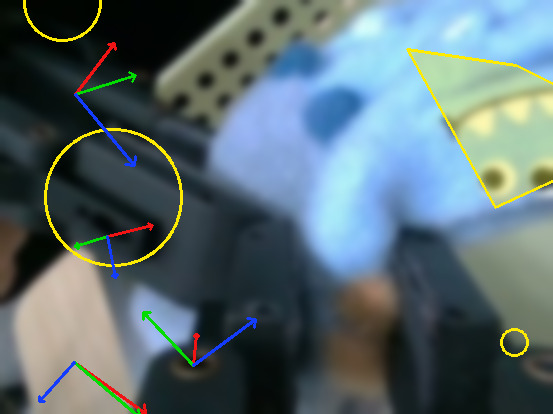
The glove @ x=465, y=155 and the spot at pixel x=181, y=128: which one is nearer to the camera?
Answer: The glove @ x=465, y=155
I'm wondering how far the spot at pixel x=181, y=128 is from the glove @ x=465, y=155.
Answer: Approx. 72mm
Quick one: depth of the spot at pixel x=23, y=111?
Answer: Approx. 126mm
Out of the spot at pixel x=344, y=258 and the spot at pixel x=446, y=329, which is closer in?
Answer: The spot at pixel x=446, y=329
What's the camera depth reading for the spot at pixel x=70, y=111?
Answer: Approx. 163mm
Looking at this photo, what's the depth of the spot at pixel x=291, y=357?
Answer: Approx. 71mm
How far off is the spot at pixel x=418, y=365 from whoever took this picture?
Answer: Approx. 74mm
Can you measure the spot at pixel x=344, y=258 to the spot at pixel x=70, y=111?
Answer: Approx. 97mm
